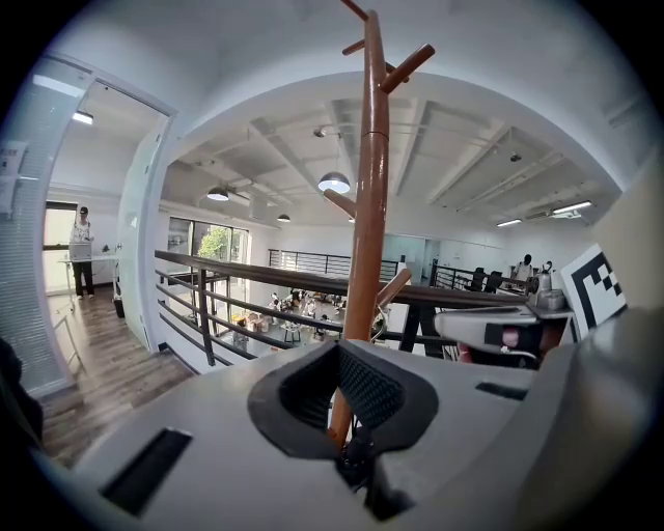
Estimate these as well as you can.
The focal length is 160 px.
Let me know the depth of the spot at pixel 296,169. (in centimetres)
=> 399.4 centimetres
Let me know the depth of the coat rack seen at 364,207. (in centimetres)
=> 14.7 centimetres
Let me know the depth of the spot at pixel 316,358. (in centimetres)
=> 8.2 centimetres
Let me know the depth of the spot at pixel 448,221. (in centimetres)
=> 518.0 centimetres
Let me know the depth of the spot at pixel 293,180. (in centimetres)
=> 494.8 centimetres
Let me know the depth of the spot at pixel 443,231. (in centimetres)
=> 528.3 centimetres
